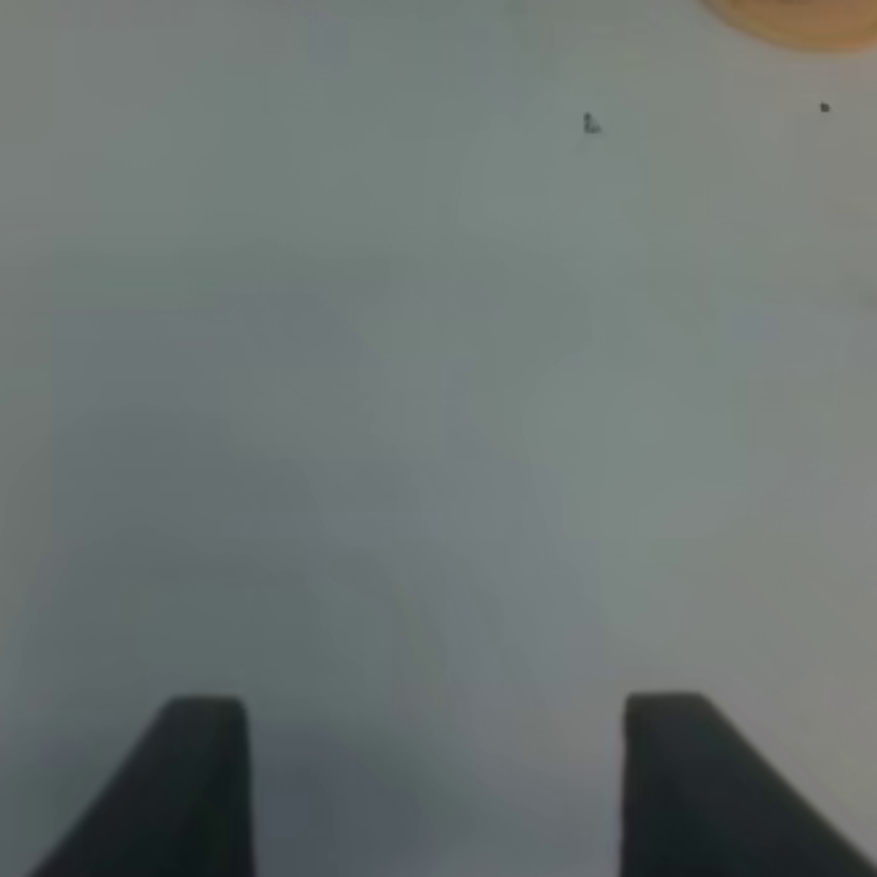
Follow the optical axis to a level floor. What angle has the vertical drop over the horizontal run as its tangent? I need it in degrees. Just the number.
57

